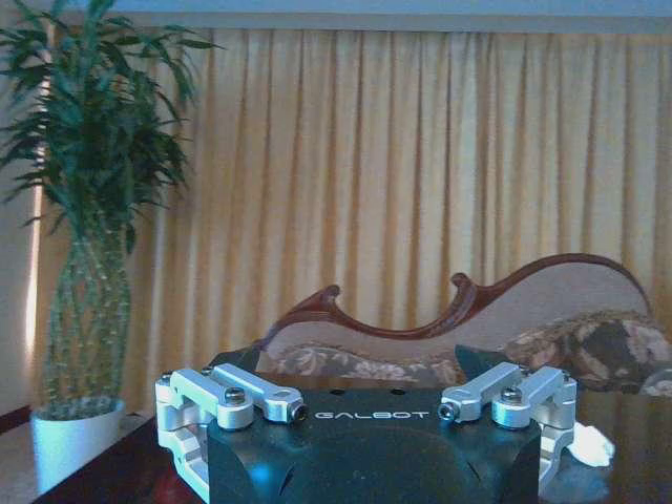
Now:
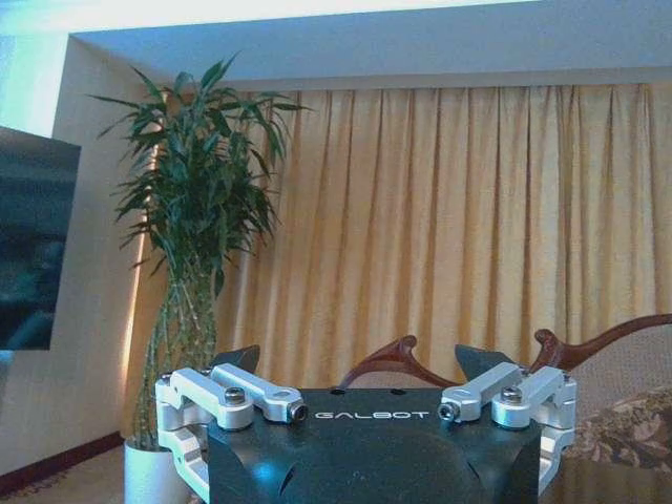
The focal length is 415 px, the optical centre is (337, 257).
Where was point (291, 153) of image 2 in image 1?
[204, 97]
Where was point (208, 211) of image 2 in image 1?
[110, 161]
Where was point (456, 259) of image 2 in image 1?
[379, 209]
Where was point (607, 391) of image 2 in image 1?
[513, 326]
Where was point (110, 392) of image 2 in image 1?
[16, 363]
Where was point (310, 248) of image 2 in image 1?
[231, 200]
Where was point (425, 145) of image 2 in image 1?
[348, 91]
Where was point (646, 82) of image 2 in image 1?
[556, 32]
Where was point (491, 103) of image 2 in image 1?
[413, 48]
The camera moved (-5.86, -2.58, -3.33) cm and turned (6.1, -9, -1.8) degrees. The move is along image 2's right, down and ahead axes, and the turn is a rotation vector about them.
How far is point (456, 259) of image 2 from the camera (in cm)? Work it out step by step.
In image 1: (379, 209)
Lens distortion: small
Corrected for the turn = (379, 209) rotated by (-6.1, 9, 1.8) degrees = (447, 255)
Shift in x = 447 - 456 = -9 px, too small to triangulate
Depth by eye: about 232.6 cm
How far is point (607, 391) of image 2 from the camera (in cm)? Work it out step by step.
In image 1: (513, 326)
Lens distortion: small
Corrected for the turn = (513, 326) rotated by (-6.1, 9, 1.8) degrees = (599, 388)
Shift in x = 599 - 607 = -8 px, too small to triangulate
Depth by eye: about 156.3 cm
